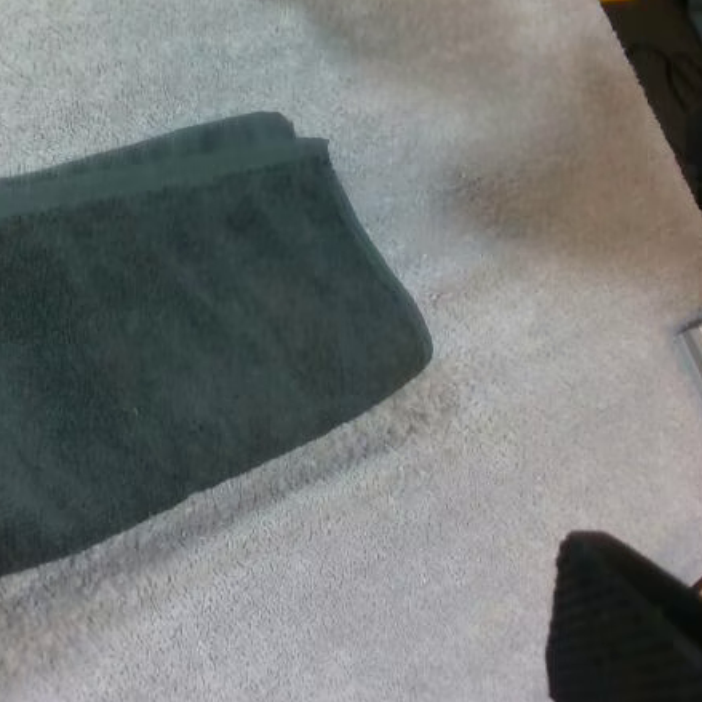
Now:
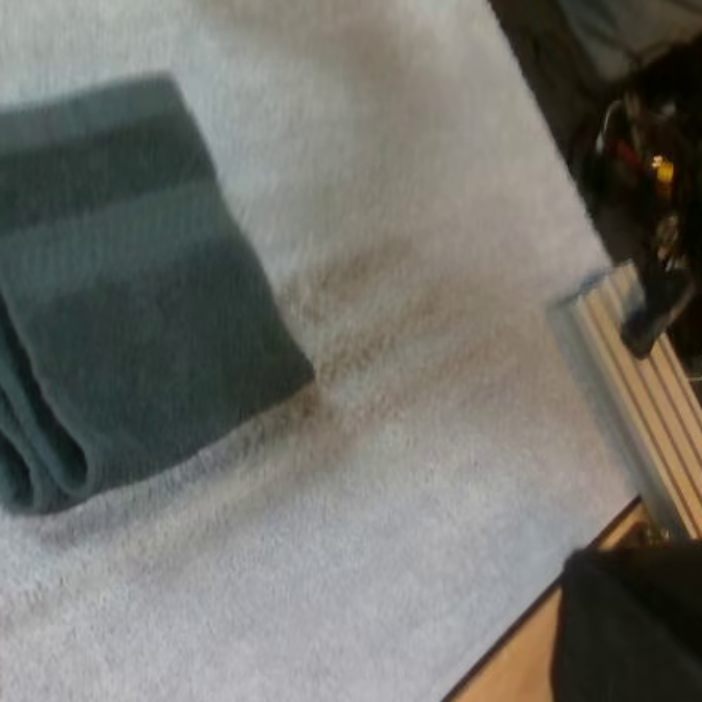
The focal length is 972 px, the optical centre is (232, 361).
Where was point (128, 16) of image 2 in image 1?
[252, 50]
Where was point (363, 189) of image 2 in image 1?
[478, 213]
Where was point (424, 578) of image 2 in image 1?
[528, 600]
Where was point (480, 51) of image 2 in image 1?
[605, 76]
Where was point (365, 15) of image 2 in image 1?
[486, 42]
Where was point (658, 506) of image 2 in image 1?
out of view
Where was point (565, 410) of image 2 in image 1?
[684, 438]
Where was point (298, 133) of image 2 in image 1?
[413, 159]
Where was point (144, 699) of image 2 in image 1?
[245, 696]
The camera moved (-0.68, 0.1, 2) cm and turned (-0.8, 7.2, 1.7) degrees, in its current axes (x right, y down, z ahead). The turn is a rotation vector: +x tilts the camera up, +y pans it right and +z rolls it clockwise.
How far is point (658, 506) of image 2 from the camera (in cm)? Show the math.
Same point in image 1: out of view, so can't triangulate
Estimated depth ≈ 57.9 cm
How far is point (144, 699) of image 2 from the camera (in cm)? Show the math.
Same point in image 1: (245, 696)
Lens distortion: small
Without the rotation = (245, 696) rotated by (0.8, -7.2, -1.7) degrees = (132, 684)
Disparity in y = 684 - 699 = -15 px
Pixels from centre = 684 - 361 = 323 px
Depth = (focal length × move down - pixels from centre × move ahead) / disparity = (972 × 0.1 - 323 × 2) / (-15) = (97.2 - 646) / (-15) = -548.8 / (-15) = 36.6 cm
